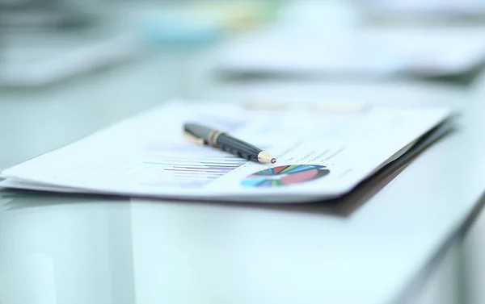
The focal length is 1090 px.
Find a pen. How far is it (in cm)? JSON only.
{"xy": [225, 143], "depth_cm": 74.9}
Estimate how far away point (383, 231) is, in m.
0.633
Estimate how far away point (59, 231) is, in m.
0.660
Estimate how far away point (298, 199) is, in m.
0.658
